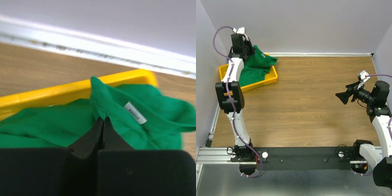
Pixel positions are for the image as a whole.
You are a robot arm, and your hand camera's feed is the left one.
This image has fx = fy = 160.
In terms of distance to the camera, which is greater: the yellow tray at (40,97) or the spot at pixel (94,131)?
The yellow tray at (40,97), I'd say.
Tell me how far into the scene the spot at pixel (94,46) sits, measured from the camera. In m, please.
The camera is 0.31 m from the spot at pixel (94,46).
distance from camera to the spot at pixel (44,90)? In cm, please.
Approximately 21 cm.
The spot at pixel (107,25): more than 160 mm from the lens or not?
yep
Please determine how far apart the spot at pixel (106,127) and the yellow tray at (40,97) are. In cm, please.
Around 12 cm.
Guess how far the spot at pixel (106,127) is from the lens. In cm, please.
Maybe 11 cm.
